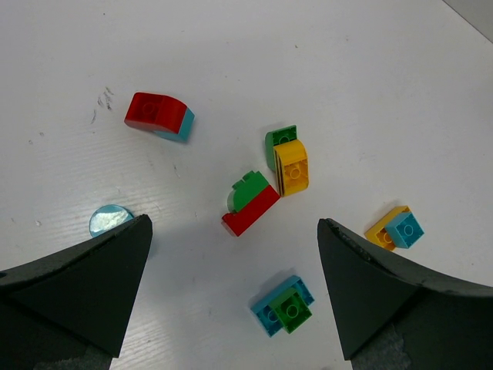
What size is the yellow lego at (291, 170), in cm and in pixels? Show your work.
Real size ≈ 5.9 cm
Edge pixels: (289, 141), (294, 193)
Apparent size = sqrt((294 - 289)^2 + (193 - 141)^2) = 52 px
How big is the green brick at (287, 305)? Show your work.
Real size ≈ 3.7 cm
Edge pixels: (280, 294), (301, 324)
Apparent size = sqrt((301 - 280)^2 + (324 - 294)^2) = 37 px
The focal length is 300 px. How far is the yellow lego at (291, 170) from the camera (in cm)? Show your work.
Distance = focal length * real size / apparent size = 300 * 5.9 / 52 = 34.0 cm
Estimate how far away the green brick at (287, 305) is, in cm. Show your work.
Distance = focal length * real size / apparent size = 300 * 3.7 / 37 = 30.0 cm
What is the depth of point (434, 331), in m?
0.060
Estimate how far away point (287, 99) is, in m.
0.379
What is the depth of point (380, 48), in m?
0.429
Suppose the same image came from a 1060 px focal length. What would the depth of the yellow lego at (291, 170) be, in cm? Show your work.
Distance = focal length * real size / apparent size = 1060 * 5.9 / 52 = 120.3 cm
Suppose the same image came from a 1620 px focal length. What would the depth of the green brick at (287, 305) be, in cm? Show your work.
Distance = focal length * real size / apparent size = 1620 * 3.7 / 37 = 162.0 cm
